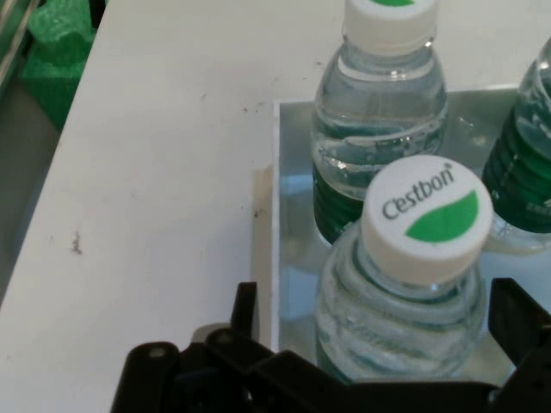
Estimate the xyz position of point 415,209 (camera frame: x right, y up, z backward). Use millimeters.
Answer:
(35, -1, -133)

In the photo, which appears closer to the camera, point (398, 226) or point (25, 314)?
point (398, 226)

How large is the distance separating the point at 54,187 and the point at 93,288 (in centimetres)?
9.2

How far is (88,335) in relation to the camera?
0.325 metres

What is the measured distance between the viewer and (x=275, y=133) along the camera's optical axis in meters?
0.292

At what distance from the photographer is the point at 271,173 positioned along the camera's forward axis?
37.4cm

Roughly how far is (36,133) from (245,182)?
1.623 feet

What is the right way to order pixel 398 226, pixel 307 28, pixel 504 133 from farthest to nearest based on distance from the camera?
1. pixel 307 28
2. pixel 504 133
3. pixel 398 226

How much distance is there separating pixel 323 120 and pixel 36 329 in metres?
0.232

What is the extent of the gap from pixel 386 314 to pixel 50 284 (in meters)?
0.262

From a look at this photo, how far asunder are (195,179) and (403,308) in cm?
24.8

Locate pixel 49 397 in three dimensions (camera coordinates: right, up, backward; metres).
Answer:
(-0.133, -0.113, -0.308)

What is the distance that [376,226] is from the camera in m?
0.133

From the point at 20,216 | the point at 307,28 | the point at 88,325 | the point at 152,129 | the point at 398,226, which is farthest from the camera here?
the point at 20,216

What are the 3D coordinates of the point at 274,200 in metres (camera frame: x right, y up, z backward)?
(-0.001, 0.003, -0.272)

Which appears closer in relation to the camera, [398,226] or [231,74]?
[398,226]

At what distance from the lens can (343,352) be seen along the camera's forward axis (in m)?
0.184

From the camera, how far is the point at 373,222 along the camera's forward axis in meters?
0.134

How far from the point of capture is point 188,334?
0.319 m

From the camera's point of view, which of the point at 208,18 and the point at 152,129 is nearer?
the point at 152,129

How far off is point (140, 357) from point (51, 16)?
54.8 centimetres

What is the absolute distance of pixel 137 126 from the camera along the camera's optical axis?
1.336ft

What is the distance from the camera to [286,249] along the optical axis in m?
0.333
